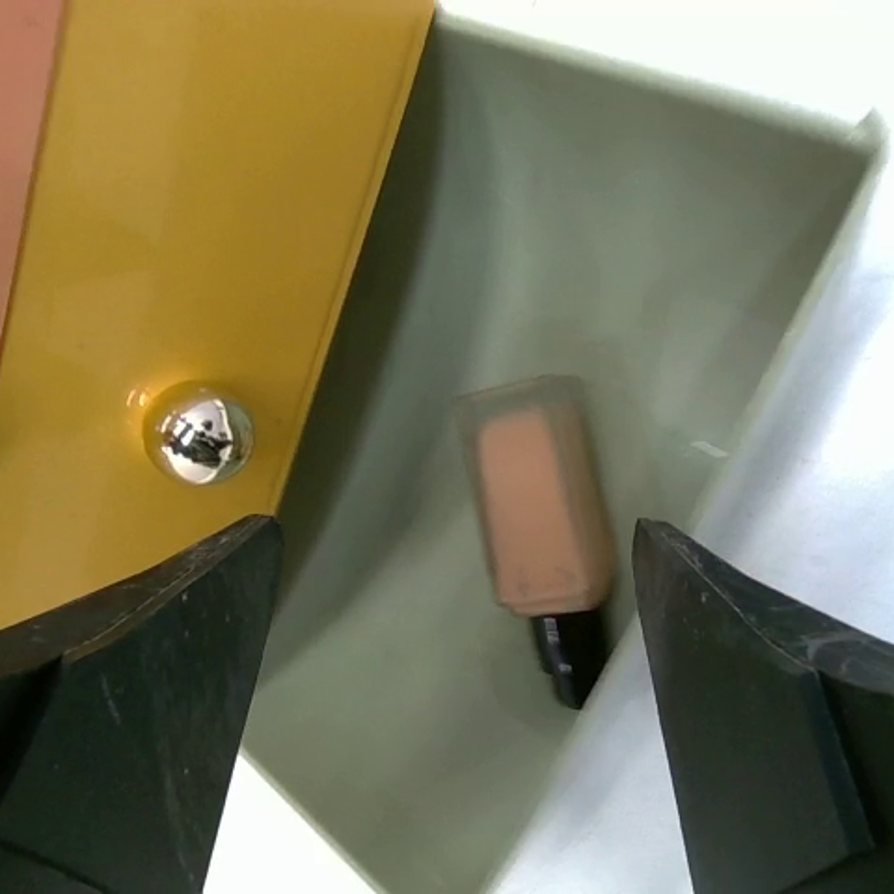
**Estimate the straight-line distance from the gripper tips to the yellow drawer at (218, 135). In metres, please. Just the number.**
0.091

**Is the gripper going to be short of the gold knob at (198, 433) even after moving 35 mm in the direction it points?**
no

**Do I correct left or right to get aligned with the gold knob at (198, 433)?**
left

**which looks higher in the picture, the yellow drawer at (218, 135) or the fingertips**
the yellow drawer at (218, 135)

